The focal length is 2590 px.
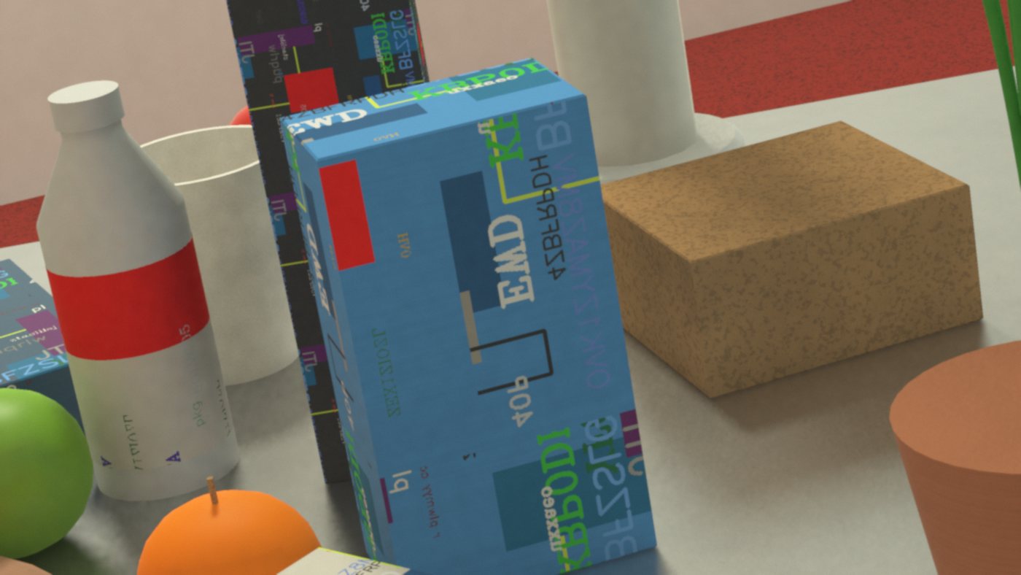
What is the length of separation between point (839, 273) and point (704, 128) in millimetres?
261

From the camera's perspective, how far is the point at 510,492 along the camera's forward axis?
3.202 feet

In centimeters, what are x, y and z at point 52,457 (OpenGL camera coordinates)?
(-18.7, -6.9, -106.0)

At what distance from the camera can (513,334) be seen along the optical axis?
0.957m

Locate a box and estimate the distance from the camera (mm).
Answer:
(473, 324), 951 mm

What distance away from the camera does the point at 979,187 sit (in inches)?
52.07

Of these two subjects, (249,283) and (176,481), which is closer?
(176,481)

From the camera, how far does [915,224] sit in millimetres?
1135

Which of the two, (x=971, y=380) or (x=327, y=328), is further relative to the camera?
(x=327, y=328)

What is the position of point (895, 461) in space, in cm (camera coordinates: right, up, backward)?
(15.4, -7.0, -103.8)

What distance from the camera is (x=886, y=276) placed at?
3.731 feet

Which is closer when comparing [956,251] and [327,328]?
[327,328]

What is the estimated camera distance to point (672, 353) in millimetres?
1159

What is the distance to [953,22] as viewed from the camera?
4642mm

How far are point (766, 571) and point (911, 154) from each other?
1.550 ft

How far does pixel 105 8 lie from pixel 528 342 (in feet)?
11.928

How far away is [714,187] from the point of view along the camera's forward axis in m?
1.189

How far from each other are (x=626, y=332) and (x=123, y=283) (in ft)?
0.830
